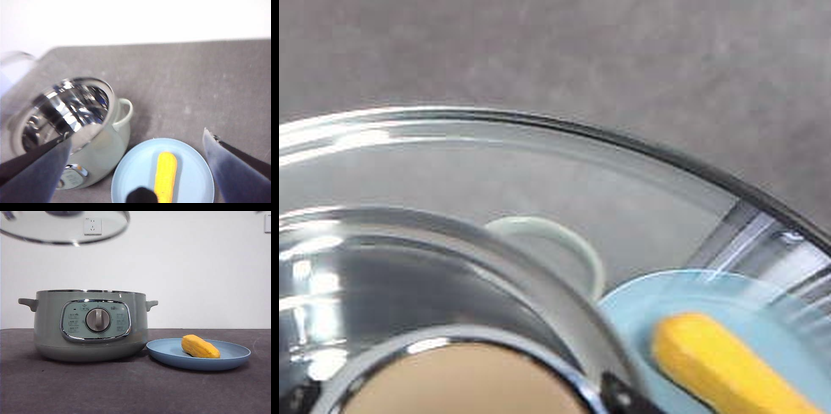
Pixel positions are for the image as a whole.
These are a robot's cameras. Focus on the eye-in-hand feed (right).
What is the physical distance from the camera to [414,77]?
0.671 meters

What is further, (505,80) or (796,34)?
(796,34)

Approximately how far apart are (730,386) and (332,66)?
41.0 cm

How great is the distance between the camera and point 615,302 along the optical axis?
52.5 cm

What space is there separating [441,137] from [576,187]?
0.388 metres

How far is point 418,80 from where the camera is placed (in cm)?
66.8

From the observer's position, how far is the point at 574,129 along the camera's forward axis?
0.785ft

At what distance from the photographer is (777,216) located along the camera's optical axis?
217 mm

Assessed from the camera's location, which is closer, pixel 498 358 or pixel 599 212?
pixel 498 358

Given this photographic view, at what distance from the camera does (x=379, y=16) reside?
0.725m

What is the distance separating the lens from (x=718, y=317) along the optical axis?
535mm

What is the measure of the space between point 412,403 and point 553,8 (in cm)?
70.2

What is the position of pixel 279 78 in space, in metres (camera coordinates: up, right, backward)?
(0.105, -0.225, -0.644)

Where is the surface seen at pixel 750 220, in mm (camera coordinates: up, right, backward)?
(-4, 52, -226)

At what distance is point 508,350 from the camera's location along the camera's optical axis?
0.357 ft

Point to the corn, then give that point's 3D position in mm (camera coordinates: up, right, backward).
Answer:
[759, 402], at (-109, 113, -464)

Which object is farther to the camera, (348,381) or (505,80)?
(505,80)

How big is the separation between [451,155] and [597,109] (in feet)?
0.469
